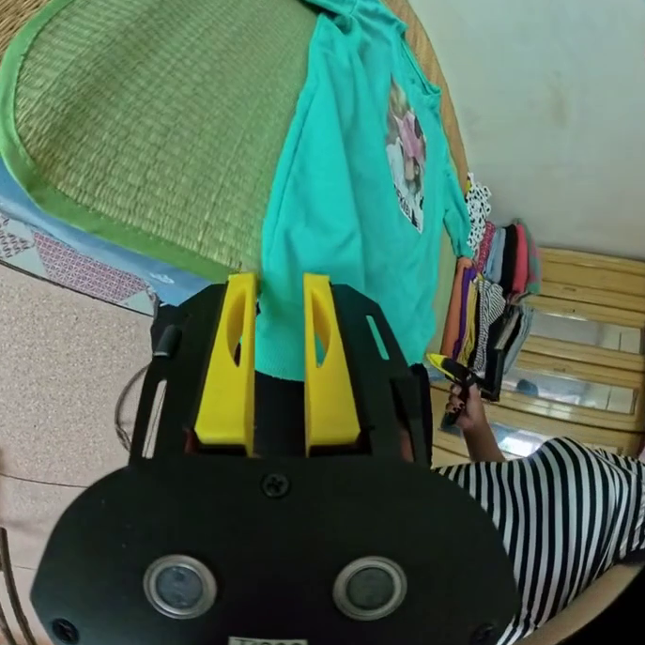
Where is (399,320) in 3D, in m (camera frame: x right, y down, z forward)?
(0.172, -0.002, 0.586)

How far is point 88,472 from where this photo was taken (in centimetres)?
68.0

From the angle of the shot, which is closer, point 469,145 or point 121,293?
point 121,293

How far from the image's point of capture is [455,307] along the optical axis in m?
1.158

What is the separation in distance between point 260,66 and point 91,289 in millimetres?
753

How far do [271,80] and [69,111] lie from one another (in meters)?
0.213

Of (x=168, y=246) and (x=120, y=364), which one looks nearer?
(x=168, y=246)

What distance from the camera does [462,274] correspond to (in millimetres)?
1159

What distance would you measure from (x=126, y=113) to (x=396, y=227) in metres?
0.479

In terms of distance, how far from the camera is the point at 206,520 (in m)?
0.043

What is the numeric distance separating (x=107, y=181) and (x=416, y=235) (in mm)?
636

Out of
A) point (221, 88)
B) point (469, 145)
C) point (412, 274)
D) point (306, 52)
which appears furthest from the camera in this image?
point (469, 145)

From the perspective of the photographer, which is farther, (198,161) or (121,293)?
(121,293)

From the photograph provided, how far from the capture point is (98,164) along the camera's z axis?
112 millimetres

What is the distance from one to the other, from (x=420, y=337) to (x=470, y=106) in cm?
116.4

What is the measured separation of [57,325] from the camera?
523 millimetres

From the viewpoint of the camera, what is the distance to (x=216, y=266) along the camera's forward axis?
21.2 cm

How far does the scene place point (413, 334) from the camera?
2.245ft

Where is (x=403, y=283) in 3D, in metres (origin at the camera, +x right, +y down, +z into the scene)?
(0.182, -0.084, 0.580)

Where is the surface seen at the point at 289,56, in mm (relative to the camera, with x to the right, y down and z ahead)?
(-25, -316, 213)

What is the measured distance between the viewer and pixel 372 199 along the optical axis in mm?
392

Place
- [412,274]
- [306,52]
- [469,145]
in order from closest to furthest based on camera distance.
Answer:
[306,52]
[412,274]
[469,145]

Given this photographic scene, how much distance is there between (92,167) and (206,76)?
5.28 inches
